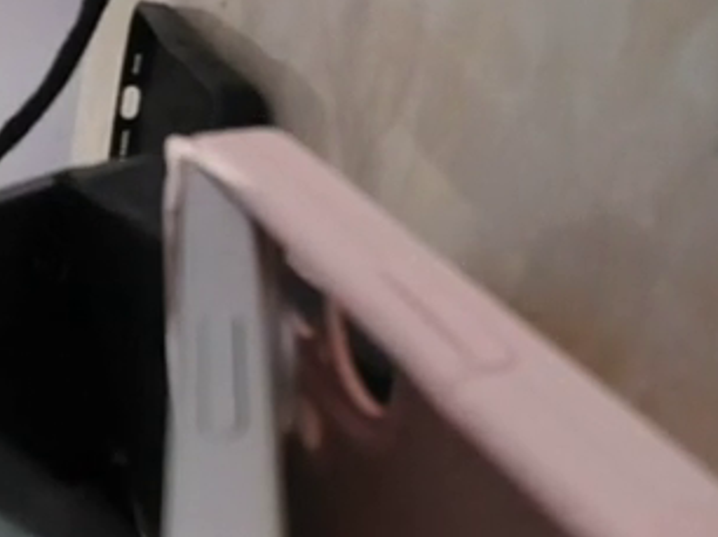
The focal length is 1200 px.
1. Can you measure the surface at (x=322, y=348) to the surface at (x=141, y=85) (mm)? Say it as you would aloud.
Three hundred seventeen millimetres
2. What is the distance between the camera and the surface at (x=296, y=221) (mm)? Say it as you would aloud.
One hundred twelve millimetres
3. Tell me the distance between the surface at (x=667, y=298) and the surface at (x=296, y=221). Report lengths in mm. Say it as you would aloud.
Forty-eight millimetres
